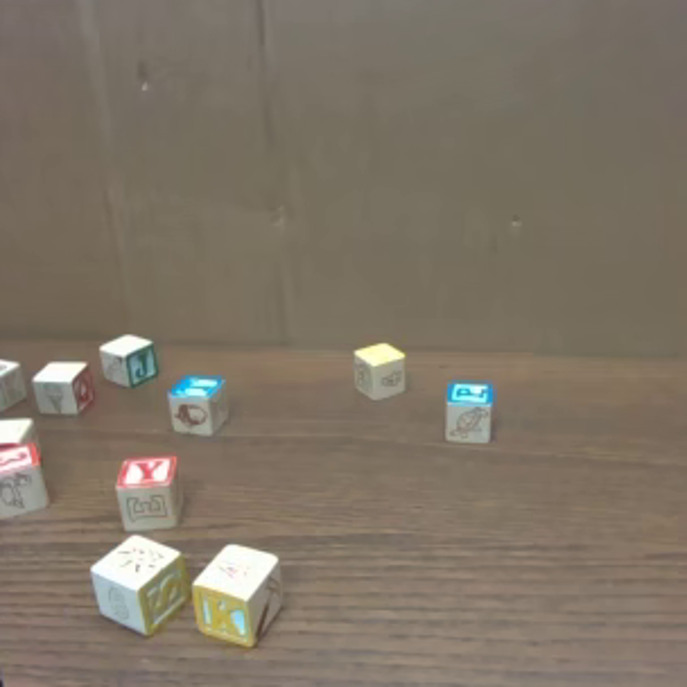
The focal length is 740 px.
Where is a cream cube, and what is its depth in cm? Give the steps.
Location: (141, 572)
Endpoints: (104, 616), (177, 551)
Size in pixels = sqrt((177 - 104)**2 + (616 - 551)**2) = 98 px
True size ~ 4.6 cm
Distance = focal length * true size / size in pixels = 740 * 4.6 / 98 = 34.7 cm
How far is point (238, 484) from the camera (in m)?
0.454
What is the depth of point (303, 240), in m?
0.612
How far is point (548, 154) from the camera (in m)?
0.556
